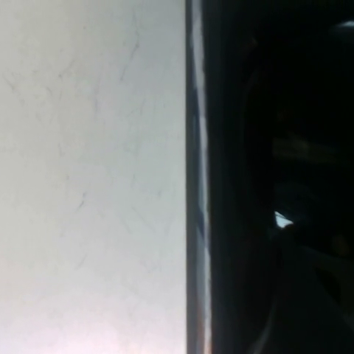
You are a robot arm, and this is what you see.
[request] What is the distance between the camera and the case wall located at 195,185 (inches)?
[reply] 5.4
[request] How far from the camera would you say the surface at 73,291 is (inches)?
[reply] 5.6
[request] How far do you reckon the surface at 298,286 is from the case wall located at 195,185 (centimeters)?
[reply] 5.7
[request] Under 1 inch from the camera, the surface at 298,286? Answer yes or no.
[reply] no
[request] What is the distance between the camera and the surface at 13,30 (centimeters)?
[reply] 12.8
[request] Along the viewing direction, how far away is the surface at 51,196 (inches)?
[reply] 5.4
